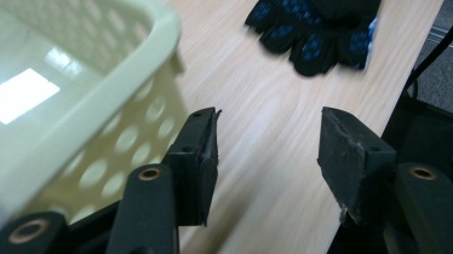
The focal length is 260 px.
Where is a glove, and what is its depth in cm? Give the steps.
Location: (313, 15)
Edges: (246, 19), (376, 19)
Size in pixels = 376 − 246 = 130 px
Actual size ≈ 9.1 cm
Depth = focal length × actual size ÷ size in pixels = 260 × 9.1 ÷ 130 = 18.2 cm
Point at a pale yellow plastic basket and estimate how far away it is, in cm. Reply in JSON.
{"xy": [86, 35], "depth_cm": 13.5}
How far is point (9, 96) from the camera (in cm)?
17.0
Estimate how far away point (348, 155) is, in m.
0.077
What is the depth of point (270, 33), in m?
0.186
